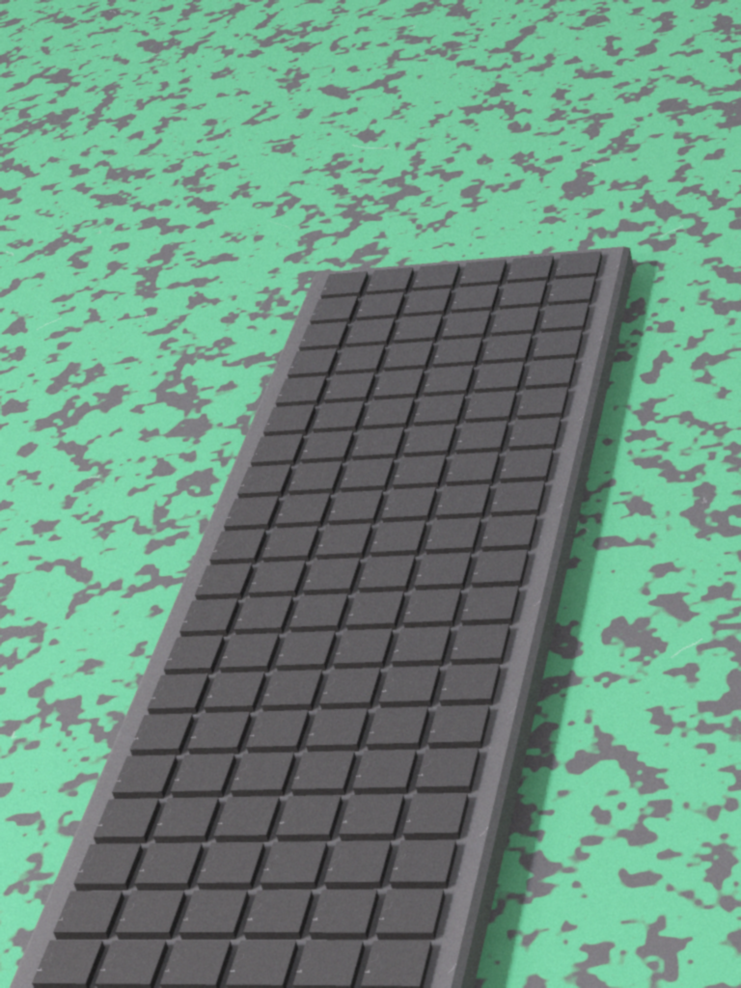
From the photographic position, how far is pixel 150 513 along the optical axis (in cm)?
85.2

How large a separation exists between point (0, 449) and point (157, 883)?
0.962ft

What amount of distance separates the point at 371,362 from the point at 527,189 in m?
0.161

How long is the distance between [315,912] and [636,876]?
0.294 ft

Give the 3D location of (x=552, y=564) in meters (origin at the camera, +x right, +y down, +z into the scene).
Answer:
(0.059, 0.023, 0.752)

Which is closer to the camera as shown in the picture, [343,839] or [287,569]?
[343,839]

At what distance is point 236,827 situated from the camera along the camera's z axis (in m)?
0.675

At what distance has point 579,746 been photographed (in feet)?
2.288

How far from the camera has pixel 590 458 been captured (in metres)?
0.813

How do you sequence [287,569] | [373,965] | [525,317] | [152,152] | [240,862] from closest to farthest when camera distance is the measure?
[373,965] → [240,862] → [287,569] → [525,317] → [152,152]

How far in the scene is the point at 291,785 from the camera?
2.262ft

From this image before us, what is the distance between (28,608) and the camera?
81.9 cm

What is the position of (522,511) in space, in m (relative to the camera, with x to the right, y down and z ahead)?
(0.050, 0.006, 0.774)

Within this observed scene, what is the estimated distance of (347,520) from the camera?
791 mm

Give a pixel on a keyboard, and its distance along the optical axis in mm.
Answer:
(353, 646), 733 mm

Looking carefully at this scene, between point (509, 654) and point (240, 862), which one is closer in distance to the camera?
point (240, 862)

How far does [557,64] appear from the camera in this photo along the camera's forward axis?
3.576 feet

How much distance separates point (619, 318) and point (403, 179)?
7.13 inches
